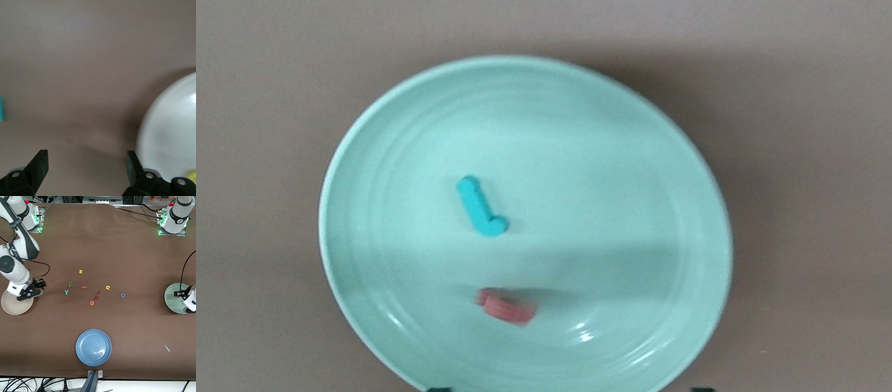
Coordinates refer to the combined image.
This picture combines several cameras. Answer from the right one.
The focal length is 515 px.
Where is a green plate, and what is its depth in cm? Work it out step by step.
Pixel: (679, 209)
Opposite edges: (337, 148), (712, 330)
Apparent size = √((712 - 337)² + (330 - 148)²) = 417 px
Actual size ≈ 19.4 cm
Depth = focal length · actual size / apparent size = 515 · 19.4 / 417 = 24.0 cm
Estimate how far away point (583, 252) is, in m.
0.262
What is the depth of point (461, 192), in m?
0.248
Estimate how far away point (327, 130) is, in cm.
25.0
